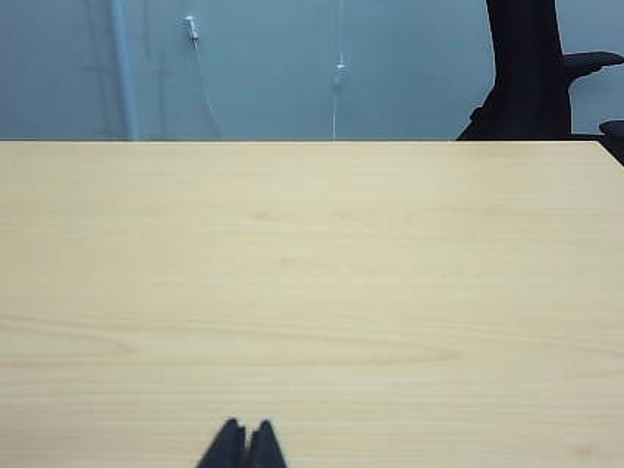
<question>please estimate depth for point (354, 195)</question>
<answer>Roughly 59.3 cm.</answer>
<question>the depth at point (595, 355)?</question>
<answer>Close to 38.8 cm.</answer>
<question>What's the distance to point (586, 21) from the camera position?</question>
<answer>Estimated at 172.6 cm.</answer>
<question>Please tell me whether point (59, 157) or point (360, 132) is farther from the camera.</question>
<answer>I'd go with point (360, 132).</answer>
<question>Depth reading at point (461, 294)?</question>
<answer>Point (461, 294) sits about 44.8 cm away.</answer>
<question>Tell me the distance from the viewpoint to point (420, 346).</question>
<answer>It's 39.9 cm away.</answer>
